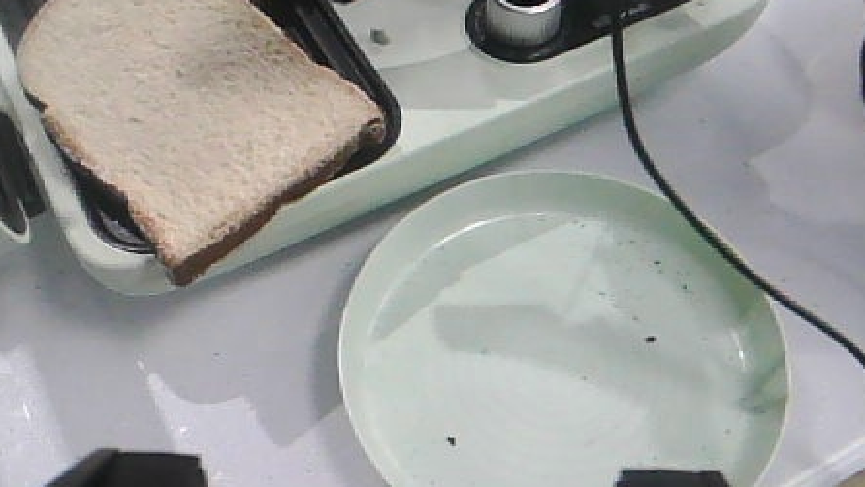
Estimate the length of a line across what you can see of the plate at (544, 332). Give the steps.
Physical size ~ 18.5 cm
Edges: (367, 455), (738, 274)
Size in pixels = sqrt((738 - 367)**2 + (455 - 274)**2) = 413 px
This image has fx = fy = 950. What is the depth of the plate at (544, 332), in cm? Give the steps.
Depth = focal length * physical size / size in pixels = 950 * 18.5 / 413 = 42.6 cm
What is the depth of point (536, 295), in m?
0.43
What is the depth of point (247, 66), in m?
0.36
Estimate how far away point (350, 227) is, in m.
0.46
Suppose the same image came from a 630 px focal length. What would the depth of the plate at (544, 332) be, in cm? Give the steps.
Depth = focal length * physical size / size in pixels = 630 * 18.5 / 413 = 28.2 cm
